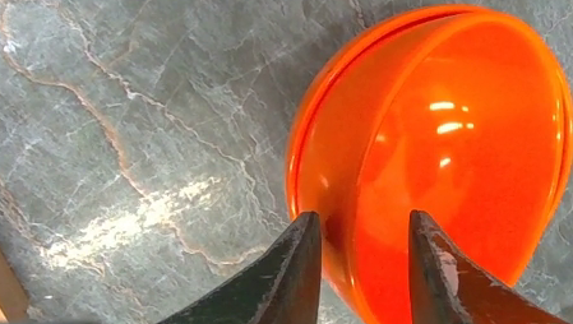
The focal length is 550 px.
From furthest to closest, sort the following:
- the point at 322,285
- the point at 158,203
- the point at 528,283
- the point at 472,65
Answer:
the point at 528,283 → the point at 322,285 → the point at 158,203 → the point at 472,65

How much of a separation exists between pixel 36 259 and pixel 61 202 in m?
0.025

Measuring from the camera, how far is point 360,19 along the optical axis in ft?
0.723

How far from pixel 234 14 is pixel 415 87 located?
0.073 metres

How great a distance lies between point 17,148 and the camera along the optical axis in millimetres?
207

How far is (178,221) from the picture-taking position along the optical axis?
23.0 centimetres

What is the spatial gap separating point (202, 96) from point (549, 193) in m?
0.136

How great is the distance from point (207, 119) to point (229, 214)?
0.137ft

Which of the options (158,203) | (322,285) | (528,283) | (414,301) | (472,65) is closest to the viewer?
(414,301)

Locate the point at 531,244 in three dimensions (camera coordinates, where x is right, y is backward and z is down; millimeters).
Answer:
(94, -200, 32)

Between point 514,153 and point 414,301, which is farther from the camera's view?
point 514,153

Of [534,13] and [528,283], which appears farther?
[528,283]

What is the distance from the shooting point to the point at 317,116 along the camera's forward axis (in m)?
0.163

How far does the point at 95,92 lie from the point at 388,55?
0.111 meters

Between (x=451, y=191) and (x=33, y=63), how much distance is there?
15.7cm

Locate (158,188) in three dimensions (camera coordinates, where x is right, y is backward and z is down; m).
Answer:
(-0.048, -0.224, 0.010)

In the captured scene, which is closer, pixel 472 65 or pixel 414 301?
pixel 414 301

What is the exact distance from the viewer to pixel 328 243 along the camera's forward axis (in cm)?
15.3

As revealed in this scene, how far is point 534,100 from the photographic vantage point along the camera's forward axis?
182mm

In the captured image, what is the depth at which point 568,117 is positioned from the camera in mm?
179

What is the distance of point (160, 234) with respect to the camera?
0.754ft

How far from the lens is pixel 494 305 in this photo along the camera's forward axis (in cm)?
8.1

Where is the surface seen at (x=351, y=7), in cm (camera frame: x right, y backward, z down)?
(2.6, -21.8, -6.2)
